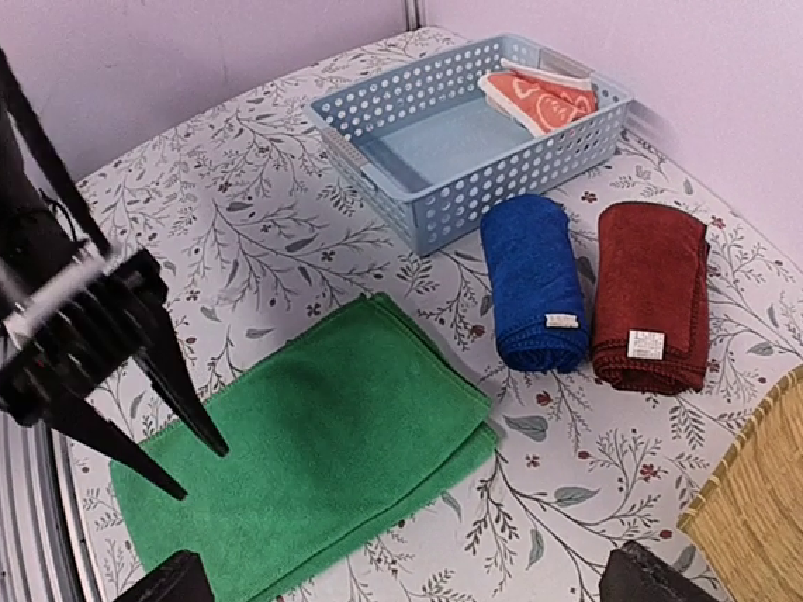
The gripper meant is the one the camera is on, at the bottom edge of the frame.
[request] How far ahead of your fingertips is the cloth at (356, 425), counting only the way the gripper faces in cm? Format: JSON
[reply] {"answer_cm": 21.4}
[request] Do we move right or left to line up with the label at (646, 345)? Format: JSON
[reply] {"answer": "right"}
[request] Measured only along the gripper's pointing direction, how far away from the fingertips is the label at (646, 345) in cm? Format: JSON
[reply] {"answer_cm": 19.8}
[request] do i go right to grab the cloth at (356, 425)? Format: JSON
[reply] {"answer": false}
